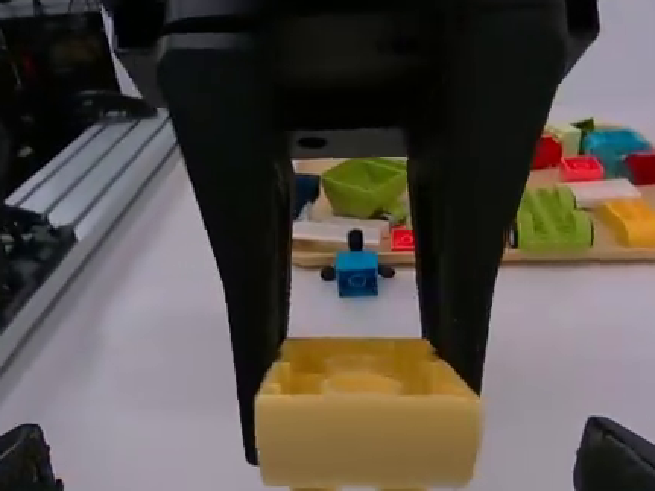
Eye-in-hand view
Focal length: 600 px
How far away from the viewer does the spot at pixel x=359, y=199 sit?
About 524 mm.

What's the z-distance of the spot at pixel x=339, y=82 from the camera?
Roughly 123 mm from the viewpoint.

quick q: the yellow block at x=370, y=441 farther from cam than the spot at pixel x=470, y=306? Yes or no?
No.

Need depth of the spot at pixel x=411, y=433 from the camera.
Roughly 84 mm.

